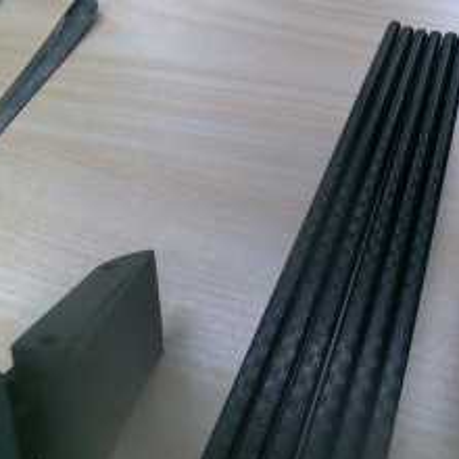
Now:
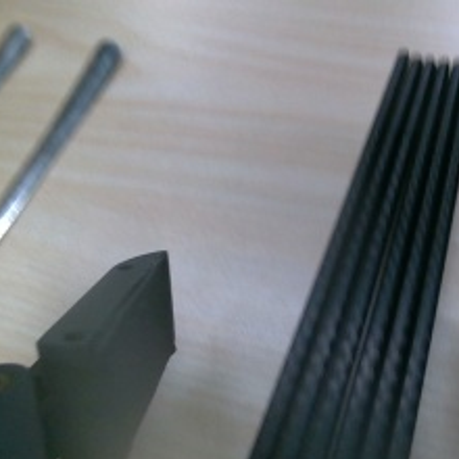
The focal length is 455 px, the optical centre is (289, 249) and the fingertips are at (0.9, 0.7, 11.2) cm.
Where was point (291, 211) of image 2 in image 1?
[270, 175]
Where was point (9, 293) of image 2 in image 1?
out of view
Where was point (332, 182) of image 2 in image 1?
[317, 146]
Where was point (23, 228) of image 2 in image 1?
out of view
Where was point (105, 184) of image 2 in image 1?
[73, 138]
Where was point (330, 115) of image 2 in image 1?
[316, 81]
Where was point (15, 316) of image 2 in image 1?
out of view
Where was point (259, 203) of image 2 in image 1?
[238, 164]
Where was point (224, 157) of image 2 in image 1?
[202, 117]
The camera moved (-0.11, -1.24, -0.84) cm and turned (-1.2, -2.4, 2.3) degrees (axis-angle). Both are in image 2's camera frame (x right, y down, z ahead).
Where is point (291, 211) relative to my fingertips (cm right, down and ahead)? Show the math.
In image 1: (270, 175)
Lens distortion: small
With the camera's turn undone = (270, 175) rotated by (1.2, 2.4, -2.3) degrees = (286, 166)
Shift in y = 166 - 211 = -45 px
Pixels from centre = 166 - 249 = -83 px
Depth = (focal length * move down - pixels from centre * move ahead) / shift = (455 * (-1.24) - (-83) * (-0.84)) / (-45) = (-564.2 - 69.72) / (-45) = -633.92 / (-45) = 14.1 cm
Right of the camera = (x - centre x) * depth / focal length = (291 - 289) * 14.1 / 455 = 0.1 cm
Down from the camera = (y - centre y) * depth / focal length = (211 - 249) * 14.1 / 455 = -1.2 cm
From the fingertips = (right, down, depth) - fingertips = (0.1, -1.2, 14.1) - (0.9, 0.7, 11.2) = (-0.8, -1.9, 2.9) cm
Would closing now pinch that exact spot? no
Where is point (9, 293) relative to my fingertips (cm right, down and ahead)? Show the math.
In image 1: out of view, so can't triangulate
Estimated depth ~ 12.9 cm
Right of the camera = (x - centre x) * depth / focal length = (9 - 289) * 12.9 / 455 = -7.9 cm
Down from the camera = (y - centre y) * depth / focal length = (293 - 249) * 12.9 / 455 = 1.2 cm
From the fingertips = (right, down, depth) - fingertips = (-7.9, 1.2, 12.9) - (0.9, 0.7, 11.2) = (-8.8, 0.5, 1.7) cm
Would closing now pinch that exact spot? no
